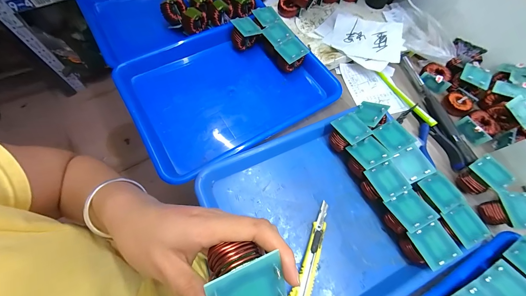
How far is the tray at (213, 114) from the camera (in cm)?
39.0
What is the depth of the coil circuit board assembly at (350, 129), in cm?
34.7
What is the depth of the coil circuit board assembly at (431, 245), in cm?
28.5
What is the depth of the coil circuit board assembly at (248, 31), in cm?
42.4
